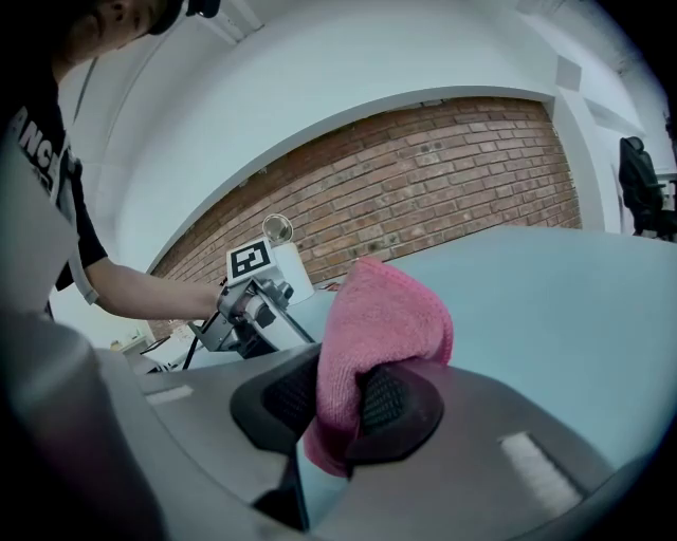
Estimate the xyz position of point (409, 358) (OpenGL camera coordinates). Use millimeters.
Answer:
(38, -51, -78)

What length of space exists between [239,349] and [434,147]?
3.100 ft

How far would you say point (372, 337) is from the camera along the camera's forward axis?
0.085 meters

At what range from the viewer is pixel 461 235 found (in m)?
0.613

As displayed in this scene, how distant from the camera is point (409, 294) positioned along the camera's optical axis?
9.5 cm

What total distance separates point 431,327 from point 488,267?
339 mm

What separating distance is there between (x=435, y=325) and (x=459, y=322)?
0.496 feet

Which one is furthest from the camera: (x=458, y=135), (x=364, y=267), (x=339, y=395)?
(x=458, y=135)

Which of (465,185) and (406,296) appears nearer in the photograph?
(406,296)

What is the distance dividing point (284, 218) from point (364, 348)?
617 millimetres

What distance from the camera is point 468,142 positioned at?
514 millimetres

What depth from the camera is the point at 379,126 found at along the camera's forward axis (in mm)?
588

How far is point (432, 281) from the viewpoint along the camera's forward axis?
0.343 metres

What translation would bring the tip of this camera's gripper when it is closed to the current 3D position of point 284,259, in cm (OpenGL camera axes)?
(-19.5, 8.1, -44.3)

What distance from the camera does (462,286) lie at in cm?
26.6

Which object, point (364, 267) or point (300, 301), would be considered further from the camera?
point (300, 301)

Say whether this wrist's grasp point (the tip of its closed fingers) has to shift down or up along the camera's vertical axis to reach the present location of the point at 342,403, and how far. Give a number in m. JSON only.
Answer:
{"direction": "down", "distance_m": 0.030}

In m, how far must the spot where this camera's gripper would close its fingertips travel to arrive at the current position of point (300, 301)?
0.480

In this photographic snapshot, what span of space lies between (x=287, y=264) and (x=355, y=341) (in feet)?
1.688

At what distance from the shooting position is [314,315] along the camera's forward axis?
405 mm

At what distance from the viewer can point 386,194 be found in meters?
0.651

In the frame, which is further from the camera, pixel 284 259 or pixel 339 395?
pixel 284 259

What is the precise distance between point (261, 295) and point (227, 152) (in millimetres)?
899

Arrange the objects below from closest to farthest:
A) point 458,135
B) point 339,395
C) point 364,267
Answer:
point 339,395, point 364,267, point 458,135

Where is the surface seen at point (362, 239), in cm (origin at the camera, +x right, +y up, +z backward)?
(9.7, 12.6, -71.1)

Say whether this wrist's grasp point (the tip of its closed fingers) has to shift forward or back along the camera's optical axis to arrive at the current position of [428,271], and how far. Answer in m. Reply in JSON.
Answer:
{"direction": "forward", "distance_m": 0.305}

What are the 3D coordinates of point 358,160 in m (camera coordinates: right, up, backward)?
(0.078, 0.485, -0.642)
